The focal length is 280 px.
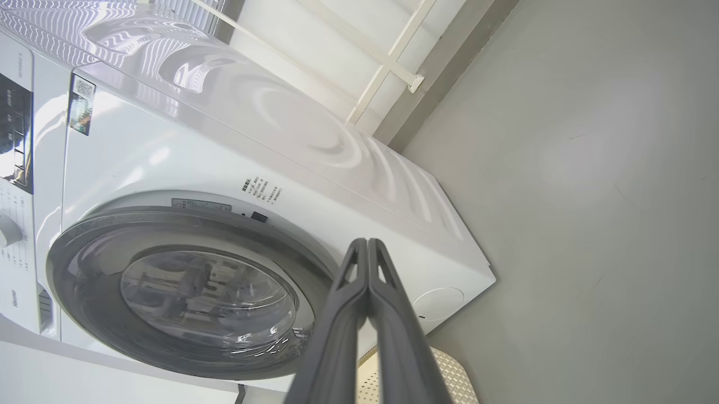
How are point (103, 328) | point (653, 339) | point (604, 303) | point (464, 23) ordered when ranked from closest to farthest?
point (653, 339), point (604, 303), point (103, 328), point (464, 23)

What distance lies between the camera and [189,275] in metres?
0.43

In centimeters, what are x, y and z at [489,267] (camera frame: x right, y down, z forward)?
(24.6, 12.7, 50.8)

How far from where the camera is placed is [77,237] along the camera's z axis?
0.32 meters

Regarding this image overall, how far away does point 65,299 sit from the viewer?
1.177 ft

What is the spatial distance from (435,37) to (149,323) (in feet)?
4.07

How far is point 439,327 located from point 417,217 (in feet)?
0.87

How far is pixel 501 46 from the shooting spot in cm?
82.7

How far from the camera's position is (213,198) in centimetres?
35.8

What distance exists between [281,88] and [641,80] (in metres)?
0.65

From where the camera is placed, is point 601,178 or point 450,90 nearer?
point 601,178

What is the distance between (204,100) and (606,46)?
29.03 inches

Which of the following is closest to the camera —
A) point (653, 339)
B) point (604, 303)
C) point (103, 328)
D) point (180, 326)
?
point (653, 339)

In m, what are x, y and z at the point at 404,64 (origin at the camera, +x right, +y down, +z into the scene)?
(0.189, -0.553, 1.104)

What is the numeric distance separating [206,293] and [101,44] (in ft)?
1.32

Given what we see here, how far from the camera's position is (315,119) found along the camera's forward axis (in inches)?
21.78

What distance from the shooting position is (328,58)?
100.9cm

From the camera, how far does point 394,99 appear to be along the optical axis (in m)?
1.12

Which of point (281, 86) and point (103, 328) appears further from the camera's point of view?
point (281, 86)

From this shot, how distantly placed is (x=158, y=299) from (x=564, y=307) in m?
0.66

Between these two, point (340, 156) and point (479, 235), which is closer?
point (340, 156)

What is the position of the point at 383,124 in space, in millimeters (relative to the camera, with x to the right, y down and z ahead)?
(108, -316, 1146)

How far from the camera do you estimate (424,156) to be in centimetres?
94.6
